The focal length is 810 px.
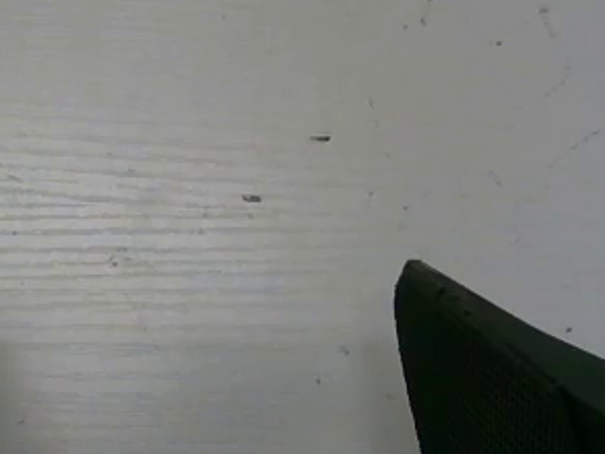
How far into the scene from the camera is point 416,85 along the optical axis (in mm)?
190

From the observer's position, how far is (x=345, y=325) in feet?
0.569

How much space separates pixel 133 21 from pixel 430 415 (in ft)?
0.365

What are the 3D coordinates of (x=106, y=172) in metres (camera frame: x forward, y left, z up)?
(0.175, 0.043, 0.012)

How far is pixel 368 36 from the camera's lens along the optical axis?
7.55 inches

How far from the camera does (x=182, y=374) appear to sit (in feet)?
0.545

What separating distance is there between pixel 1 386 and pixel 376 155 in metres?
0.095

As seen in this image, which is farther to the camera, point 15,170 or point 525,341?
point 15,170

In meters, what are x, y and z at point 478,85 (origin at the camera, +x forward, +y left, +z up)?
(0.192, -0.040, 0.033)

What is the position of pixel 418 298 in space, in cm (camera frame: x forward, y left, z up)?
(13.7, -1.8, -1.2)

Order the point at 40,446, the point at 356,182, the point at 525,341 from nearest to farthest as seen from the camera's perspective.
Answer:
the point at 525,341
the point at 40,446
the point at 356,182

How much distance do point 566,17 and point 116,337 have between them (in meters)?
0.129

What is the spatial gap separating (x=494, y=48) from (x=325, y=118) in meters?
0.044

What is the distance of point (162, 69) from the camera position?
183 mm

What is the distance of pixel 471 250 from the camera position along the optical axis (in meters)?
0.181

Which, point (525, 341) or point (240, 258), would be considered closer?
point (525, 341)

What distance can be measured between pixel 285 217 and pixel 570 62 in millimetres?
77

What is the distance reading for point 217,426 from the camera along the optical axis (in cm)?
16.4

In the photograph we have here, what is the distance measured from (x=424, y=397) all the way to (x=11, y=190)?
97 millimetres

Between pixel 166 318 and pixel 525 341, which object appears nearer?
pixel 525 341

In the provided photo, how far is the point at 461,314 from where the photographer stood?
4.68 inches

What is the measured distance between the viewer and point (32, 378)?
16.1 cm

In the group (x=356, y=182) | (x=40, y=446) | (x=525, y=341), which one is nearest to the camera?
(x=525, y=341)
